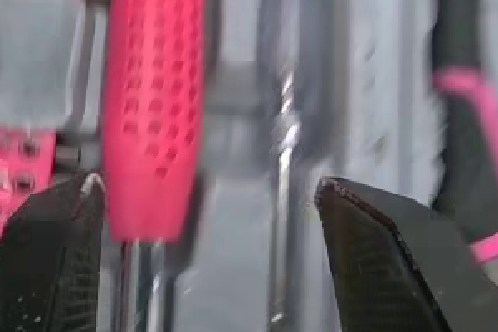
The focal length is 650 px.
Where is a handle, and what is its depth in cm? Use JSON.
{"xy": [153, 90], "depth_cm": 14.2}
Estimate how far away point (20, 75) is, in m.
0.140
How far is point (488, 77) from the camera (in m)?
0.160
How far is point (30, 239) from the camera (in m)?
0.076
